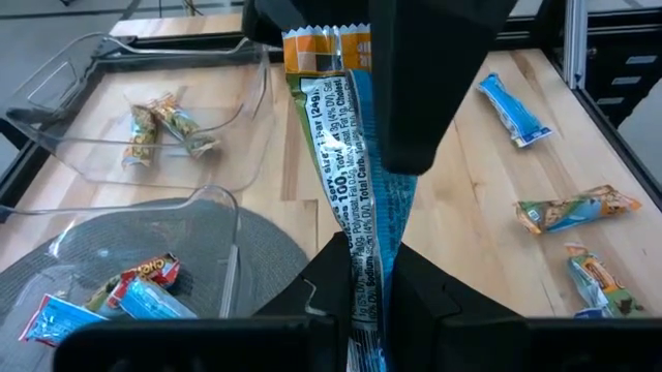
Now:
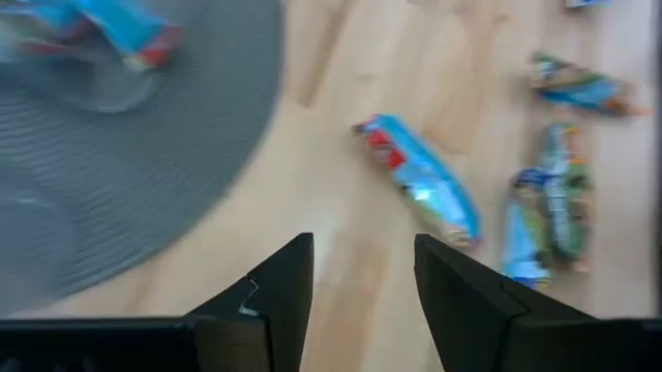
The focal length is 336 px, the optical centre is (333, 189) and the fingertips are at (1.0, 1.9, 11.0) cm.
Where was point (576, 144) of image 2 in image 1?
[601, 273]
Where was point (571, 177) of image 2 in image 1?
[619, 303]
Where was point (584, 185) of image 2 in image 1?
[637, 306]
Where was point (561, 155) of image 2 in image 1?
[596, 285]
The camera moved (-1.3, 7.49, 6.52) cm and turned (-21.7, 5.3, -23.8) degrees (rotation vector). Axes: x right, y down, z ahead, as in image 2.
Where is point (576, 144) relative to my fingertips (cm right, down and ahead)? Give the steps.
Match in image 1: (601, 273)
Lens distortion: small
Corrected for the turn = (601, 273) rotated by (21.7, -5.3, 23.8) degrees = (514, 229)
Shift in y = 229 - 144 = 85 px
Pixels from centre = 229 - 189 = 40 px
Depth = (focal length * move down - pixels from centre * move ahead) / shift = (336 * 7.49 - 40 * 6.52) / 85 = (2516.64 - 260.8) / 85 = 2255.84 / 85 = 26.5 cm
Right of the camera: about 19.4 cm
Down from the camera: about -3.6 cm
Offset = (right, down, depth) - fingertips = (19.4, -3.6, 26.5) - (1.0, 1.9, 11.0) = (18.4, -5.5, 15.5) cm
Would the fingertips close on that exact spot? no
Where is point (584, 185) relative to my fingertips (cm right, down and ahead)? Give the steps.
Match in image 1: (637, 306)
Lens distortion: small
Corrected for the turn = (637, 306) rotated by (21.7, -5.3, 23.8) degrees = (522, 262)
Shift in y = 262 - 185 = 77 px
Pixels from centre = 262 - 189 = 73 px
Depth = (focal length * move down - pixels from centre * move ahead) / shift = (336 * 7.49 - 73 * 6.52) / 77 = (2516.64 - 475.96) / 77 = 2040.68 / 77 = 26.5 cm
Right of the camera: about 20.1 cm
Down from the camera: about -0.3 cm
Offset = (right, down, depth) - fingertips = (20.1, -0.3, 26.5) - (1.0, 1.9, 11.0) = (19.1, -2.2, 15.5) cm
Would the fingertips close on that exact spot? no
